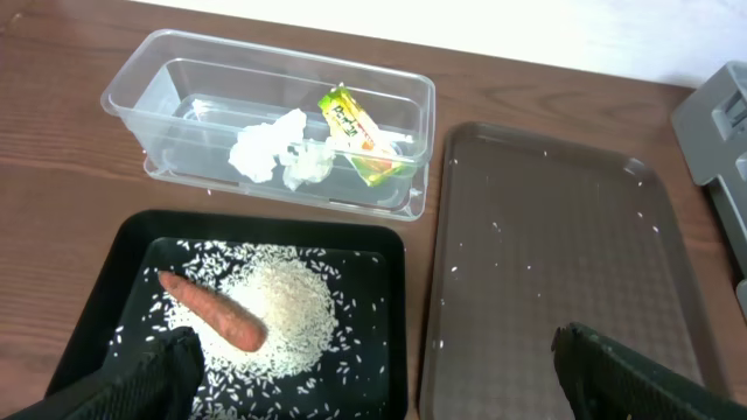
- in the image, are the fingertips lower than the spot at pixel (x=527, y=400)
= no
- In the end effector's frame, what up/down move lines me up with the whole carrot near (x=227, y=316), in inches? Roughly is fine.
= 6 down
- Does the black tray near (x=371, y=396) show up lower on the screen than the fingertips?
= yes
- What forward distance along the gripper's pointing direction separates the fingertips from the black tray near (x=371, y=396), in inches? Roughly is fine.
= 6
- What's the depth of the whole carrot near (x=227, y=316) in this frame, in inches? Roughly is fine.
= 13
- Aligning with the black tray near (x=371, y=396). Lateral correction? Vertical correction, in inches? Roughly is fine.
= 0 left and 9 down
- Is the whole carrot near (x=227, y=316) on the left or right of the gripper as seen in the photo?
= left
